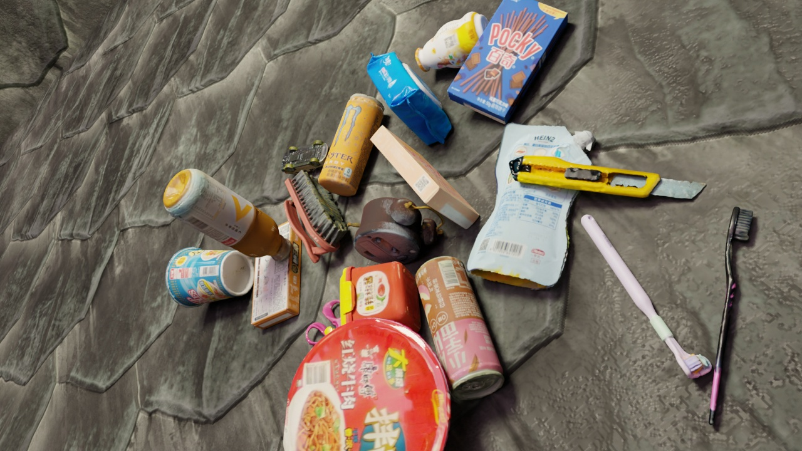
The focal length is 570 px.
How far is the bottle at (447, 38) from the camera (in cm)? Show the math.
Edge pixels: (423, 71), (484, 16)
Real size ~ 11.4 cm
Apparent size = sqrt((484 - 423)**2 + (71 - 16)**2) = 82 px
Distance = focal length * real size / apparent size = 570 * 11.4 / 82 = 79.2 cm
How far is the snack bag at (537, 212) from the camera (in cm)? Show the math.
Edge pixels: (554, 126), (512, 285)
Real size ~ 18.0 cm
Apparent size = sqrt((554 - 512)**2 + (285 - 126)**2) = 164 px
Distance = focal length * real size / apparent size = 570 * 18.0 / 164 = 62.6 cm
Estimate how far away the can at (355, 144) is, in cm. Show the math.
Edge pixels: (369, 96), (334, 193)
Real size ~ 15.3 cm
Apparent size = sqrt((369 - 334)**2 + (193 - 96)**2) = 103 px
Distance = focal length * real size / apparent size = 570 * 15.3 / 103 = 84.7 cm
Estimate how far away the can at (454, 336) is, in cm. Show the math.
Edge pixels: (432, 259), (482, 396)
Real size ~ 15.5 cm
Apparent size = sqrt((482 - 432)**2 + (396 - 259)**2) = 146 px
Distance = focal length * real size / apparent size = 570 * 15.5 / 146 = 60.5 cm
